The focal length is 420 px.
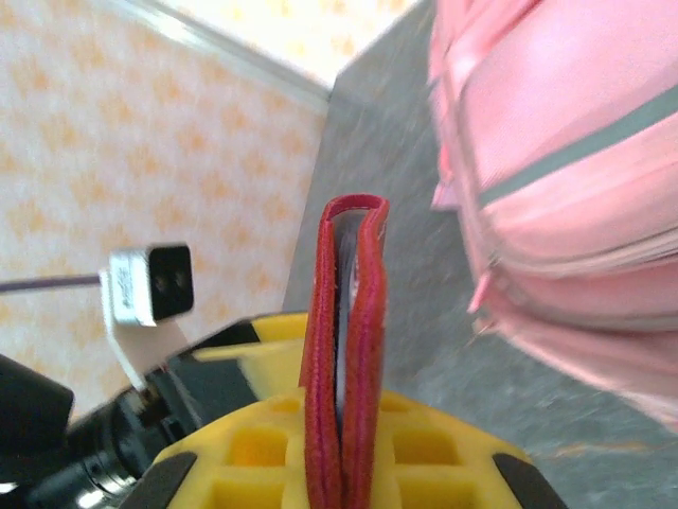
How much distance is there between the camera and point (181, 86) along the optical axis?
74.2cm

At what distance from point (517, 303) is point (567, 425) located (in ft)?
0.30

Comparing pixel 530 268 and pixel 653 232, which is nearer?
pixel 653 232

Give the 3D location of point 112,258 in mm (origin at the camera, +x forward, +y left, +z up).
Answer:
(217, 121, -4)

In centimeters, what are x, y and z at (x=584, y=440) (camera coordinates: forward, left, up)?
(24.8, -14.5, -11.4)

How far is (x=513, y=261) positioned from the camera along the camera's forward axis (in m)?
0.22

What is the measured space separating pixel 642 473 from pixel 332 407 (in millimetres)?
241

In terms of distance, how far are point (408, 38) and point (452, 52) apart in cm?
35.1

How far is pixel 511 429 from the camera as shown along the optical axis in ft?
0.95

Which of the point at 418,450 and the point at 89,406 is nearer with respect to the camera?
the point at 418,450

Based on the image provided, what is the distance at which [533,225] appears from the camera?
21.4cm

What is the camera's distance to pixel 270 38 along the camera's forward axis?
0.75 meters

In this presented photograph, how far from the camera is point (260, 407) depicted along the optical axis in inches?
3.10

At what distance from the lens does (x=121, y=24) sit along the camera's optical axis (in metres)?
0.70

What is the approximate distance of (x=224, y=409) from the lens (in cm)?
18.1

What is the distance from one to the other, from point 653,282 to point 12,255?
2.487 ft

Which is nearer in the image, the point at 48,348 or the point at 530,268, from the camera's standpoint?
the point at 530,268
